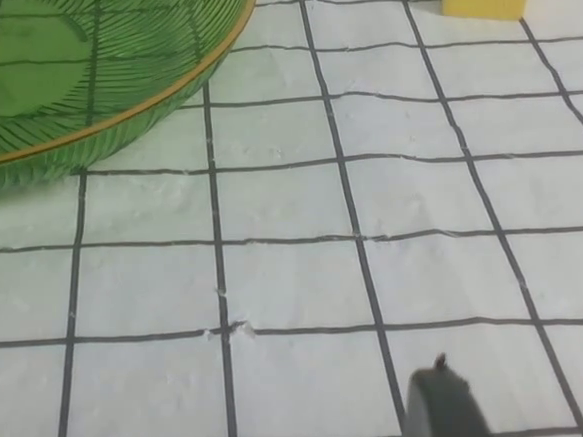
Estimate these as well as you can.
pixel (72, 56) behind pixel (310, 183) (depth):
0.055 m
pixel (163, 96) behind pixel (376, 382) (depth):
0.043 m
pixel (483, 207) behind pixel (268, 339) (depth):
0.048 m
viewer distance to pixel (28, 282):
0.289 m
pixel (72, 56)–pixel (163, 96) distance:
0.095 m
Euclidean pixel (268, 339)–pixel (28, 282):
0.081 m
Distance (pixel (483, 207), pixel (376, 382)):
0.087 m
